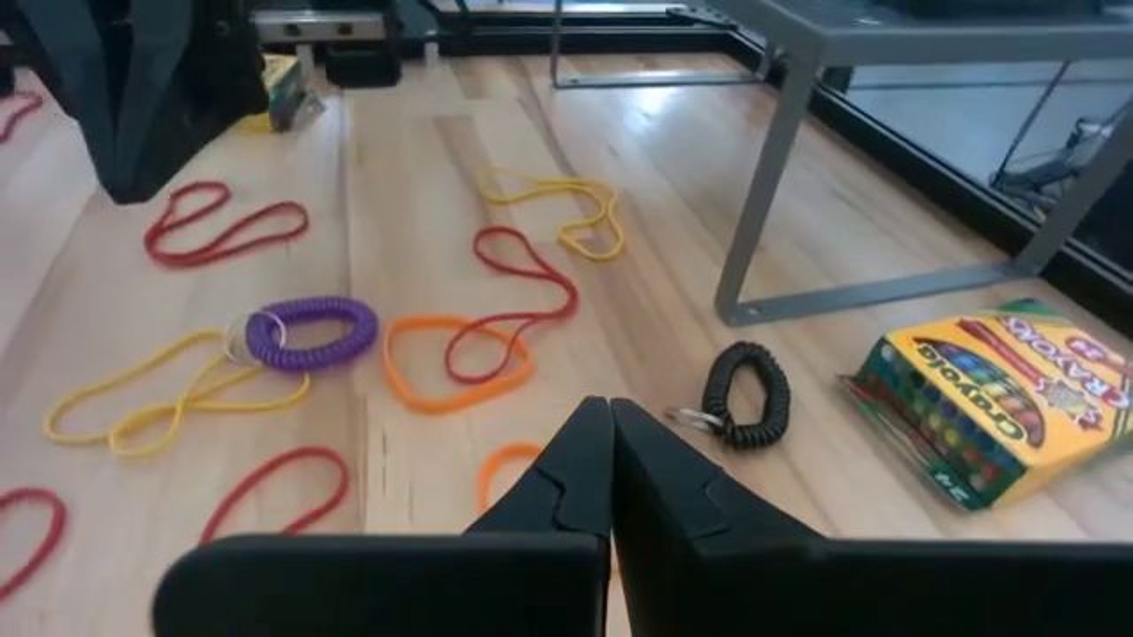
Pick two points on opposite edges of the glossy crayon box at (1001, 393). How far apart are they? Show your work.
True span: about 7.5 cm
Opposite edges: (956, 317), (1051, 477)
Span in the image = sqrt((1051 - 956)^2 + (477 - 317)^2) = 186 px
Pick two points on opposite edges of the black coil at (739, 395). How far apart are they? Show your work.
True span: about 3.7 cm
Opposite edges: (703, 395), (790, 395)
Span in the image = 790 - 703 = 87 px
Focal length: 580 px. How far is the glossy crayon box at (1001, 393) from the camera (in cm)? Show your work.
Distance from the camera = focal length * true span / span in the image = 580 * 7.5 / 186 = 23.4 cm
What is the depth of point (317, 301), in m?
0.27
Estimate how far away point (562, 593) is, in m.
0.04
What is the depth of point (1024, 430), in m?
0.21
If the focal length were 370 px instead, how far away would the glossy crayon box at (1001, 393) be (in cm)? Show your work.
Distance from the camera = focal length * true span / span in the image = 370 * 7.5 / 186 = 14.9 cm
